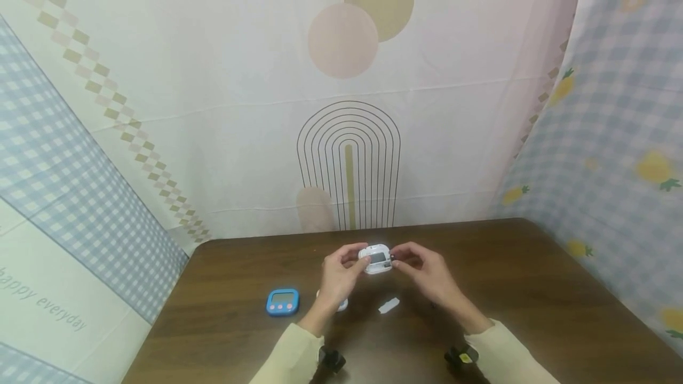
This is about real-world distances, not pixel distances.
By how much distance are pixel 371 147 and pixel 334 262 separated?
1.001 ft

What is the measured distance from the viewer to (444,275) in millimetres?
430

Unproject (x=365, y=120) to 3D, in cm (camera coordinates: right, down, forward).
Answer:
(5.8, -17.3, 55.8)

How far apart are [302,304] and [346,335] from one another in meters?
0.12

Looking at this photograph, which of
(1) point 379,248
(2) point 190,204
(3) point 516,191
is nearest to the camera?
(1) point 379,248

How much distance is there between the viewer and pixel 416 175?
2.131 ft

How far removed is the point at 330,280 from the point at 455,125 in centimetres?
45.5

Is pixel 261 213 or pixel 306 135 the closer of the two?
pixel 306 135

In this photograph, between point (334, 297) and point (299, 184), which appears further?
point (299, 184)

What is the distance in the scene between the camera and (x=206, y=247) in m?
0.74

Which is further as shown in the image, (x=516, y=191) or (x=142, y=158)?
(x=516, y=191)

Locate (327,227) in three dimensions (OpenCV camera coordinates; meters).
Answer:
(-0.035, 0.116, 0.765)

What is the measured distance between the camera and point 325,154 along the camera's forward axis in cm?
60.4

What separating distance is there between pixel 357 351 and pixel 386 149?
47.1cm

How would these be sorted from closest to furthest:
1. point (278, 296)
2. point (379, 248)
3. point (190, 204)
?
point (379, 248) → point (278, 296) → point (190, 204)

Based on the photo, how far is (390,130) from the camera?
572 millimetres

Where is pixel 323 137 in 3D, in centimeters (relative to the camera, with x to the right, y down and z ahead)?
(-3.7, -13.8, 57.7)

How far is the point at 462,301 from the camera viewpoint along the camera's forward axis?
0.41 metres

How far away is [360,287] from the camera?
1.943 feet

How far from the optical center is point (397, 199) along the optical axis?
703 mm

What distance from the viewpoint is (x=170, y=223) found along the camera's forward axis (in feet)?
2.14

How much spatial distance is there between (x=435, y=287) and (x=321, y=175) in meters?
0.37

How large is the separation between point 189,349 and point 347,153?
55.7 centimetres
